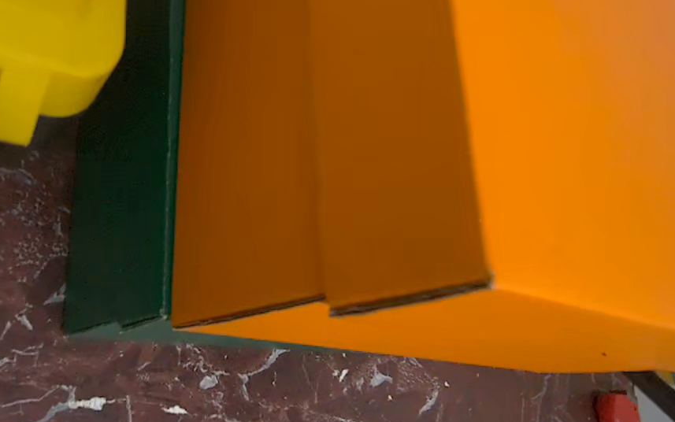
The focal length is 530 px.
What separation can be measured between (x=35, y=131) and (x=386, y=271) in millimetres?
116

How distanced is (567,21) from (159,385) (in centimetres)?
25.3

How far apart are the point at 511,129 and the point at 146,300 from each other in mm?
133

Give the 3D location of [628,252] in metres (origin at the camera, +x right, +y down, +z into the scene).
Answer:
(0.065, 0.009, 0.146)

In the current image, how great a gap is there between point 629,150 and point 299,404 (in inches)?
10.46

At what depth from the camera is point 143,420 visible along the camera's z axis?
28.1cm

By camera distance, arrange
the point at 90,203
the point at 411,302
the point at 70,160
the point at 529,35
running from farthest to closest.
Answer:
the point at 70,160
the point at 90,203
the point at 529,35
the point at 411,302

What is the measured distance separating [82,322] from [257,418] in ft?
0.470

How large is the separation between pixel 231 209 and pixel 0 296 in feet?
0.527

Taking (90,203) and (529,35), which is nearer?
(529,35)

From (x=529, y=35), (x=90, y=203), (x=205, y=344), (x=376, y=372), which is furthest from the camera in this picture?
(x=376, y=372)

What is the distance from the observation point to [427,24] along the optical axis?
0.397 ft

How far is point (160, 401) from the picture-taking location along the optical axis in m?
0.291

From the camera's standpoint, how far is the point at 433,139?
11.4 cm

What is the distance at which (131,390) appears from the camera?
0.916ft

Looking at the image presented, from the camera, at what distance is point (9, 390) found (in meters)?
0.231

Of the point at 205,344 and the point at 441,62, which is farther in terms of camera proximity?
the point at 205,344

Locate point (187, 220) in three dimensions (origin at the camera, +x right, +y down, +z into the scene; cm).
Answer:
(-5.4, 0.3, 18.2)

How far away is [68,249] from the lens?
0.885 ft

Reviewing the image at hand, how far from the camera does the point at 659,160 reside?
0.590ft

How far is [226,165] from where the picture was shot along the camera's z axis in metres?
0.170

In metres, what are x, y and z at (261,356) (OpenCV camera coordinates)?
(-0.052, 0.091, 0.353)
